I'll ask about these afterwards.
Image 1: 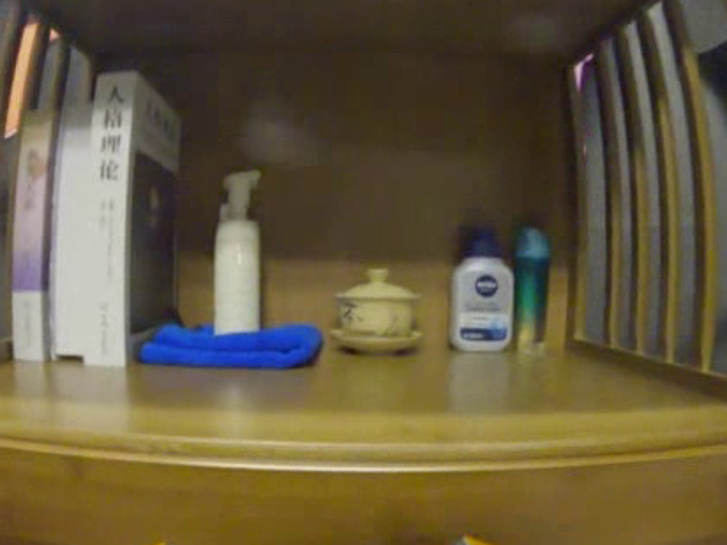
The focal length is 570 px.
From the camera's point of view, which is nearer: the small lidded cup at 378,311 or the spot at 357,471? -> spot at 357,471
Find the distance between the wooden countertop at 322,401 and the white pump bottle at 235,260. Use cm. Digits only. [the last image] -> 24.9
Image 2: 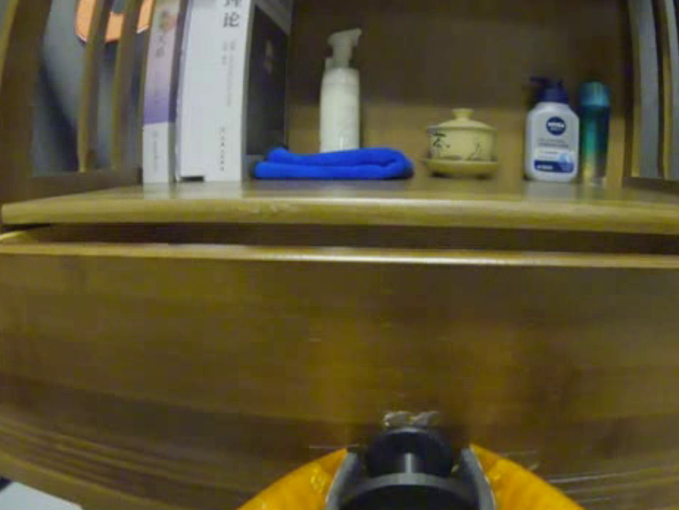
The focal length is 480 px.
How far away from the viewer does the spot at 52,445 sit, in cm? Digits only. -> 15.8
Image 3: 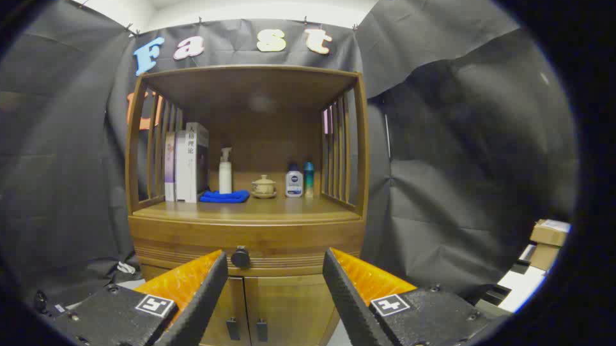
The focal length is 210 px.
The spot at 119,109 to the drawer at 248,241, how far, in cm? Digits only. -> 127.1
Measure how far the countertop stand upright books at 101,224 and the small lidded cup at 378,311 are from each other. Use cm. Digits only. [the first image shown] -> 25.1
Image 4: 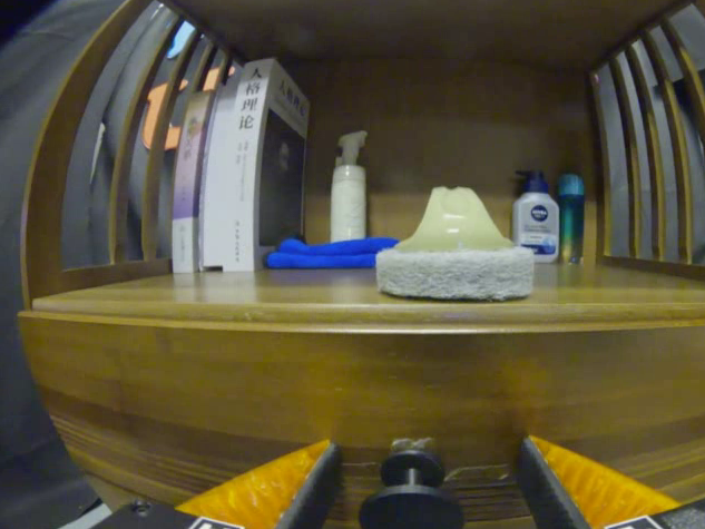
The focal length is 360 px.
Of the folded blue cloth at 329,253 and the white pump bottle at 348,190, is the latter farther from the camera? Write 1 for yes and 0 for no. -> 1
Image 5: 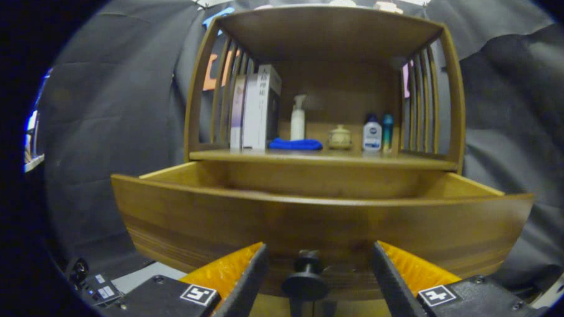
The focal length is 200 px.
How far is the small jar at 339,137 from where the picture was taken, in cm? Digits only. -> 57.3
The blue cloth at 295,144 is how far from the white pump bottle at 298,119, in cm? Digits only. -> 13.7
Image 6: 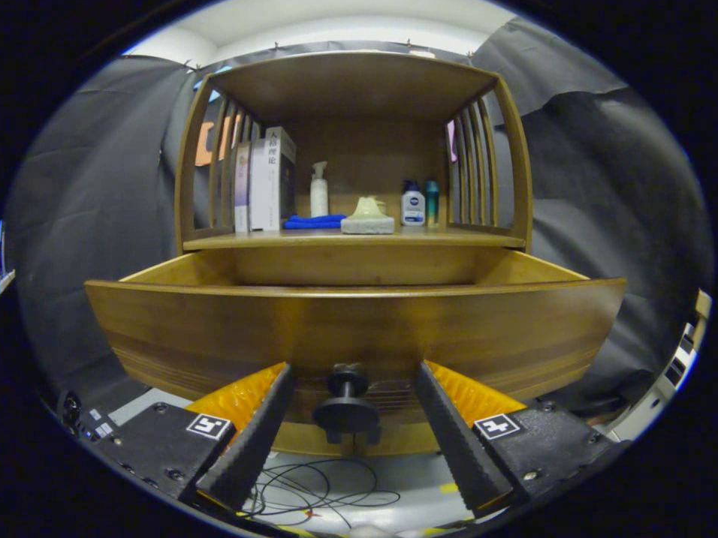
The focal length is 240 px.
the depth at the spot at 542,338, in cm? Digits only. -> 13.9
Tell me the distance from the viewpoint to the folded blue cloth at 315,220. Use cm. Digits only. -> 49.4
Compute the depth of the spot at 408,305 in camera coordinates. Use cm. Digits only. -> 13.0
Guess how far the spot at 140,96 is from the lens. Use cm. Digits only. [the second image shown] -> 40.8
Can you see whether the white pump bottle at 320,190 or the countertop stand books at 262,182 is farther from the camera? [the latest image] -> white pump bottle
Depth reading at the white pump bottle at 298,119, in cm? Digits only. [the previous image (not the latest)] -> 62.5
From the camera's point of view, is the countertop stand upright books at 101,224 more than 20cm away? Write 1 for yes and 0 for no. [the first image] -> 1
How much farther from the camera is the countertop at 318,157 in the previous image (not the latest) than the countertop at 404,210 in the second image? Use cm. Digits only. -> 11.8
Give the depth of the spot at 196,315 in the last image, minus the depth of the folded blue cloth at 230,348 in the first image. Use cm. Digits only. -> -29.6
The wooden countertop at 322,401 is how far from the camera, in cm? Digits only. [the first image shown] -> 32.4
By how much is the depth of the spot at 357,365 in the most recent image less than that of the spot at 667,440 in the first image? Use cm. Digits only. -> 10.1
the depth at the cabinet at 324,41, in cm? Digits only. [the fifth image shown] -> 48.0
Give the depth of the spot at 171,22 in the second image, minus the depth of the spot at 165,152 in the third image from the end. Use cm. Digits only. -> 5.2
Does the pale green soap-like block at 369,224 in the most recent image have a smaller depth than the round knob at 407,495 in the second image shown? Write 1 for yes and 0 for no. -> 0
